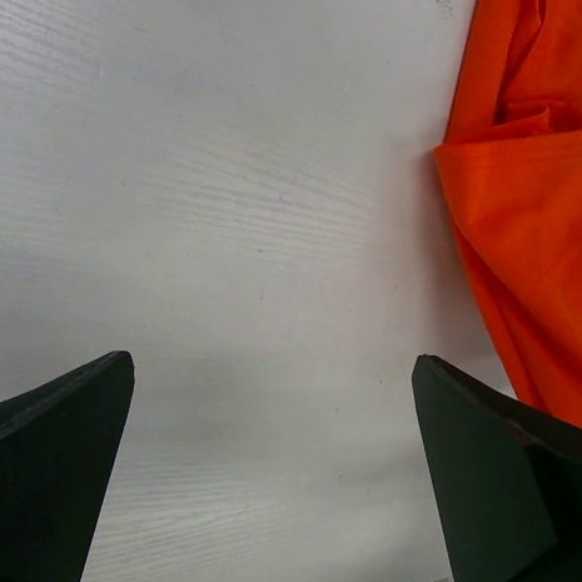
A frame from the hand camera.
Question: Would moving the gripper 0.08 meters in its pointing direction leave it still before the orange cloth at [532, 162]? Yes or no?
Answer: yes

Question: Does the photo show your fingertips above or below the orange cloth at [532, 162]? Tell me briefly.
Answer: The fingertips appear below the orange cloth at [532, 162] in the photo.

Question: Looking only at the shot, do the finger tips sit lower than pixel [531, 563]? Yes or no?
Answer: No.

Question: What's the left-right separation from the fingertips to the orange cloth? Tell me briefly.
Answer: 0.151 meters right.

